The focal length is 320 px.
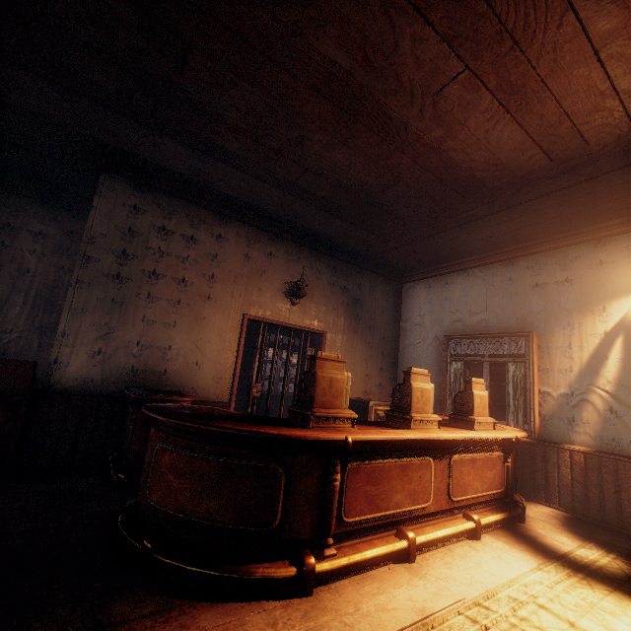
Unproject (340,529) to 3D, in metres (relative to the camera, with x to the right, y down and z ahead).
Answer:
(0.19, 1.58, 2.33)

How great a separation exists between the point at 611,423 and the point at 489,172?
11.6 ft

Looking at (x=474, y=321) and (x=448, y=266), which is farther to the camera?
(x=448, y=266)

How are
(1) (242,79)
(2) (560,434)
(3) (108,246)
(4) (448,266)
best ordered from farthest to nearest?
(4) (448,266)
(2) (560,434)
(3) (108,246)
(1) (242,79)

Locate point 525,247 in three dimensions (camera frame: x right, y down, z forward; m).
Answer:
(3.51, -1.12, 5.25)

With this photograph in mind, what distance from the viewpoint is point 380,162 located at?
374 cm

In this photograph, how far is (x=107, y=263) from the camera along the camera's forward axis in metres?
4.11

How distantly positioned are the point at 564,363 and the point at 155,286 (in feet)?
19.5

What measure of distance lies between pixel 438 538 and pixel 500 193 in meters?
3.99

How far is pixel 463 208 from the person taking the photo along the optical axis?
14.7 ft

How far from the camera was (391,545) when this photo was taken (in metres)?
2.49

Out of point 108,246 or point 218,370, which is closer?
point 108,246

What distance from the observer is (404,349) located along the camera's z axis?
22.9ft

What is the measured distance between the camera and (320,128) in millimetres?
3342

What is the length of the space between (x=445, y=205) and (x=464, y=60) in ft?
6.94

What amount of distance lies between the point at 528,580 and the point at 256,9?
4.79m

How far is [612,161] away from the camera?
10.9 ft

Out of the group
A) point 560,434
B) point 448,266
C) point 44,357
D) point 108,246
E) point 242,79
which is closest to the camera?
point 242,79

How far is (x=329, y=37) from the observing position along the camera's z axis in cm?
245

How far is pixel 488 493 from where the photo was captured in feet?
11.3

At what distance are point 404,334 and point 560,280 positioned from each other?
9.86 feet

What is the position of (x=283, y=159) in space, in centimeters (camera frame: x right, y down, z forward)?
(-39, -192, 388)

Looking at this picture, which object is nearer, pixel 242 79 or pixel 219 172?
pixel 242 79
